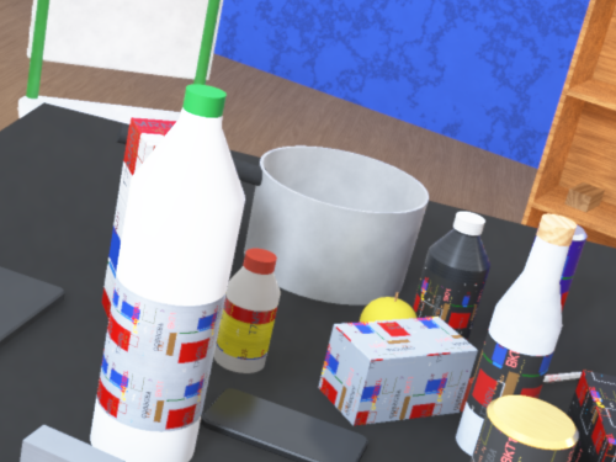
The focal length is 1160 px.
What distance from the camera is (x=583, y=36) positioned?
2.363 metres

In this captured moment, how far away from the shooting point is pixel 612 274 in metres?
1.566

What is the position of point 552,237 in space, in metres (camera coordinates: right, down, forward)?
(0.208, 0.005, 0.989)

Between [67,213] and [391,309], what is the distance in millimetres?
427

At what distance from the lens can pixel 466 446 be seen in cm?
106.4

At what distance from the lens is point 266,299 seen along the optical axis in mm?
1085

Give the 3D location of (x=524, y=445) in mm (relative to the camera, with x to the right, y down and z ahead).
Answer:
(166, 165, 891)

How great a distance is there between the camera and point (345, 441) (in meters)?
1.022

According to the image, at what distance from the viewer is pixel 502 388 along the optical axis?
1030 millimetres

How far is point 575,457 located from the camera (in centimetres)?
106.4

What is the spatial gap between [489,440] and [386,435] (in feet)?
0.550

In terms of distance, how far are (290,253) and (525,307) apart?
352 millimetres

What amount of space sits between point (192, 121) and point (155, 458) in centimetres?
27.9

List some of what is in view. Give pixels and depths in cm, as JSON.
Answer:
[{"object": "bottle", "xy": [248, 314], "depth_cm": 108.7}]

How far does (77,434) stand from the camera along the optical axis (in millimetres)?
959
